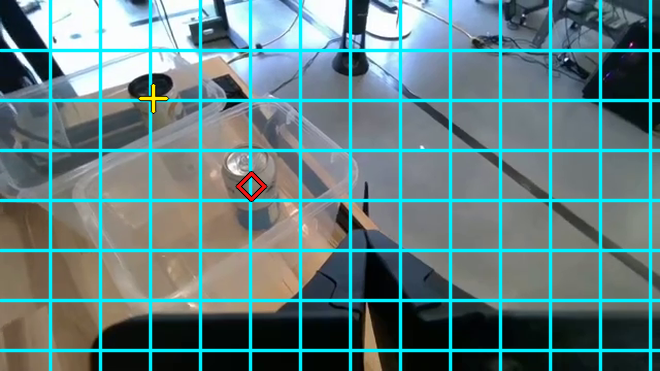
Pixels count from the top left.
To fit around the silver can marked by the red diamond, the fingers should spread 5.9 cm.
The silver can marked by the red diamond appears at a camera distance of 40.6 cm.
